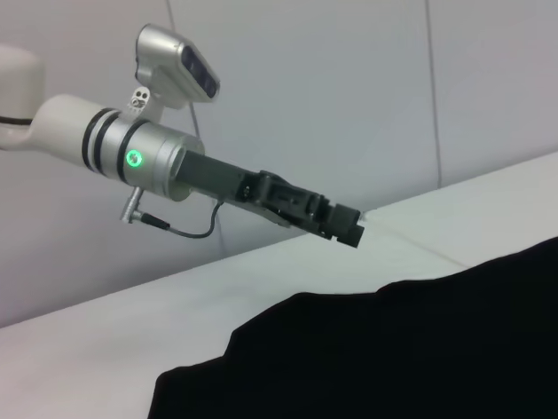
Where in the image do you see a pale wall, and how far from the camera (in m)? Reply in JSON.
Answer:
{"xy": [349, 85], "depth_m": 0.847}

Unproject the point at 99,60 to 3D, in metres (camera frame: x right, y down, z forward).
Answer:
(-0.240, -0.199, 0.728)

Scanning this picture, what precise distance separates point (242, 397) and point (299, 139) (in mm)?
469

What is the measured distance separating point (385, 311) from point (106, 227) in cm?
43.9

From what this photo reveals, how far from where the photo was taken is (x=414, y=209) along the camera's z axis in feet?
2.819

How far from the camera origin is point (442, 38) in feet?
2.856

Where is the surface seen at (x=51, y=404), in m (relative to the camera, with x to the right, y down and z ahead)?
(-0.219, 0.188, 0.526)

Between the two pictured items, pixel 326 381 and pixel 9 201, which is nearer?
pixel 326 381

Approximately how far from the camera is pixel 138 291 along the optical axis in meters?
0.745

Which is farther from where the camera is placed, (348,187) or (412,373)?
(348,187)

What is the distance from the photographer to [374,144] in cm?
89.4

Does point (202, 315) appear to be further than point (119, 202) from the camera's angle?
No

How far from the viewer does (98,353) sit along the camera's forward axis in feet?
1.980

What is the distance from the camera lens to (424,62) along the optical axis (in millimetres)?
874

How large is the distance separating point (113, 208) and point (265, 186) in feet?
1.381

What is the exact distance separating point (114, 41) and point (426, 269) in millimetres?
502

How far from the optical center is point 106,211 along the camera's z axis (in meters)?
0.788

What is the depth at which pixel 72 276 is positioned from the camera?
0.799 m
